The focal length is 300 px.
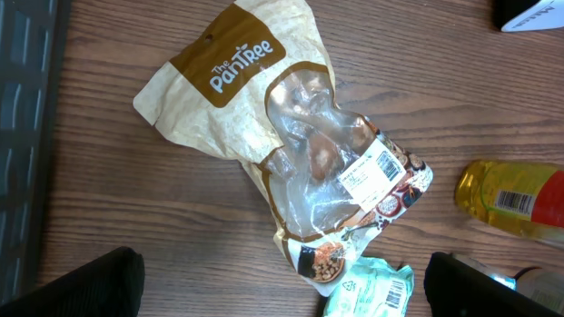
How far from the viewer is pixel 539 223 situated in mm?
213

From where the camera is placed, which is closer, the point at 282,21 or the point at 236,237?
the point at 282,21

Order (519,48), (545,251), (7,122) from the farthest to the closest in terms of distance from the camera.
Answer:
(545,251)
(519,48)
(7,122)

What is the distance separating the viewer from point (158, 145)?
24.2 cm

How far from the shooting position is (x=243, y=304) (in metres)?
0.263

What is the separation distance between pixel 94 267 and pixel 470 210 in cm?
30.1

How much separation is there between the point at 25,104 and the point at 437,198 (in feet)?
1.090

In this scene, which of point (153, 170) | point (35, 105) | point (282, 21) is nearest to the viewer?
point (35, 105)

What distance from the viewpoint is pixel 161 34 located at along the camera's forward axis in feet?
0.775

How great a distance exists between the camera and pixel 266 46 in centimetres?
21.1

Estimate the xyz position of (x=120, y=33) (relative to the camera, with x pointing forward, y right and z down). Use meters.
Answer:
(0.231, -0.127, -0.099)

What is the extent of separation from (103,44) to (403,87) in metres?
0.259

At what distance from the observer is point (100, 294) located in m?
0.077

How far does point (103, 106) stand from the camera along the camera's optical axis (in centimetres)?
23.2

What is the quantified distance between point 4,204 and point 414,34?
1.087 feet

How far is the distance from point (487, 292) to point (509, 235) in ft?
1.016

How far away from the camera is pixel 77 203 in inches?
9.21

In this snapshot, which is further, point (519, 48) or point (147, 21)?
point (519, 48)

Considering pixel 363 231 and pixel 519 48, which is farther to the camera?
pixel 519 48

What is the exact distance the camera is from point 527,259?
312mm

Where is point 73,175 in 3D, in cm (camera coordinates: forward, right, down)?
(23.2, -16.6, 1.4)

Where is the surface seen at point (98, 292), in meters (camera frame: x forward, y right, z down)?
(0.077, -0.048, 0.035)

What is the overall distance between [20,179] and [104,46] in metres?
0.115
